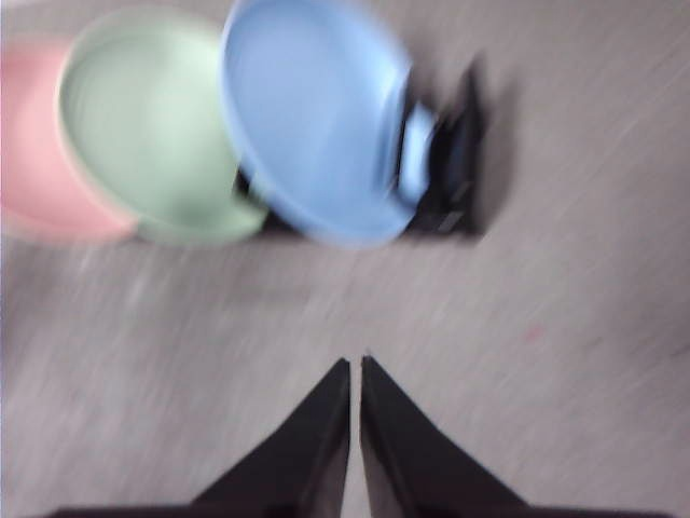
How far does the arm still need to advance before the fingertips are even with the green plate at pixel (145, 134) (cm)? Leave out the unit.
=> 31.7
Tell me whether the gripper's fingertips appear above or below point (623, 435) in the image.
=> above
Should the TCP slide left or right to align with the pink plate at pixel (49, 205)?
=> left
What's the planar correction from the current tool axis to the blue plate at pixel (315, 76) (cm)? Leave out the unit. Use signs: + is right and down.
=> [-3.0, -6.6]
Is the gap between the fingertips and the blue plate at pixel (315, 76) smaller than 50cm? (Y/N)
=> Y
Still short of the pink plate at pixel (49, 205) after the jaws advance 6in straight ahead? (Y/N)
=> Y
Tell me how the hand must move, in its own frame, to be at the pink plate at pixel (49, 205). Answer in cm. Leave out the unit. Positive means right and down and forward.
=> [-27.2, 4.2, 32.0]
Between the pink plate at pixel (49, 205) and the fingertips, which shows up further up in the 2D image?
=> the pink plate at pixel (49, 205)
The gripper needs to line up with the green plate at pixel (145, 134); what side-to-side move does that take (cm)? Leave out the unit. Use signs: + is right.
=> -17.6
